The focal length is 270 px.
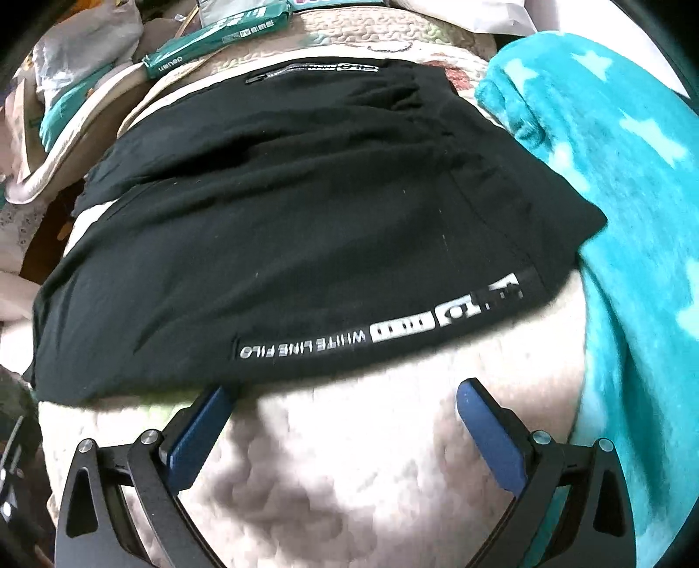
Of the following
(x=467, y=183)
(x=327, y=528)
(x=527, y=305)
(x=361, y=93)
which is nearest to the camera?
(x=327, y=528)

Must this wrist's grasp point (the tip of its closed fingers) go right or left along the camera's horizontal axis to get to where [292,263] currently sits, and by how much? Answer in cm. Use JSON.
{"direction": "left", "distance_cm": 2.8}

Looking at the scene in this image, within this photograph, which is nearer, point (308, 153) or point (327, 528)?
point (327, 528)

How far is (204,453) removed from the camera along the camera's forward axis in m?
0.07

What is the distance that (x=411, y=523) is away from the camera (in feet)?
0.26

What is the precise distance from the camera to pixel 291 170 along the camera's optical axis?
0.501 ft

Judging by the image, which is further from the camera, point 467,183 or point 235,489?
point 467,183

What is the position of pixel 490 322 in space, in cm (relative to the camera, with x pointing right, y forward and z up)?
(6.8, 11.4, -1.1)

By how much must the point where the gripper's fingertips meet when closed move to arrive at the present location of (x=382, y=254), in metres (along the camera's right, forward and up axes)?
(0.017, 0.002, 0.059)

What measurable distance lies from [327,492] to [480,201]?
17.2 centimetres

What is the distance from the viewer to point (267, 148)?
0.16 meters

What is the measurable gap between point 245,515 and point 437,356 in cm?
11.9

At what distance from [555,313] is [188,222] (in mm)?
226

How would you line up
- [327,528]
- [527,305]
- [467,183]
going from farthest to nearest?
[467,183]
[527,305]
[327,528]

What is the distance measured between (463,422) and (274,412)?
3.29 inches

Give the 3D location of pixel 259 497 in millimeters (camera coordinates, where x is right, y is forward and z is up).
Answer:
(-39, 91, -87)

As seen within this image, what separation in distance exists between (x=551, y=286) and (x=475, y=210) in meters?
0.06

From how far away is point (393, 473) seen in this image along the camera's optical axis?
0.300 feet

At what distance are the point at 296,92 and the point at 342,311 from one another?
8.82 inches

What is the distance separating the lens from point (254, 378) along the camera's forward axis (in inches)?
4.09

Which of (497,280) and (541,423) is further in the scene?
(497,280)

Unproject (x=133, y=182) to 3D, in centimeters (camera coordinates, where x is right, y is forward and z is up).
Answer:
(-18.2, 15.8, 10.0)

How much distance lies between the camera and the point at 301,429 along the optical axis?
0.11 meters

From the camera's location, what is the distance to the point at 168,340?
0.358ft

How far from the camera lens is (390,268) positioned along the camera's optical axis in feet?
0.42

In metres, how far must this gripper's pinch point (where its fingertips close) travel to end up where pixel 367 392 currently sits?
0.02

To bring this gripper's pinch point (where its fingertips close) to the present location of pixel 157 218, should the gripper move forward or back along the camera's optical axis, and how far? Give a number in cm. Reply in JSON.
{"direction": "forward", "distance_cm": 2.2}
